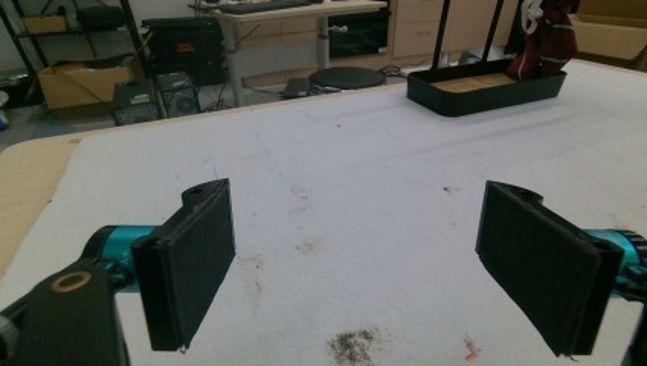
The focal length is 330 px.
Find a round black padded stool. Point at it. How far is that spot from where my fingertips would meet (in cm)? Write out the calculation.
Where the fingertips would meet: pixel (352, 205), depth ≈ 11.4 cm
Round black padded stool: pixel (336, 78), depth ≈ 131.2 cm
Forward = object depth - fingertip depth = 131.2 - 11.4 = 119.8 cm
Right of the fingertips ≈ 4.0 cm
Down from the fingertips ≈ -42.3 cm
Total distance = sqrt(forward^2 + right^2 + down^2) = sqrt(119.8^2 + 4.0^2 + (-42.3)^2) = 127.1 cm
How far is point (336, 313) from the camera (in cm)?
17.9
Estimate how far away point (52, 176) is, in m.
0.329
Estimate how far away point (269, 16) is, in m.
1.337
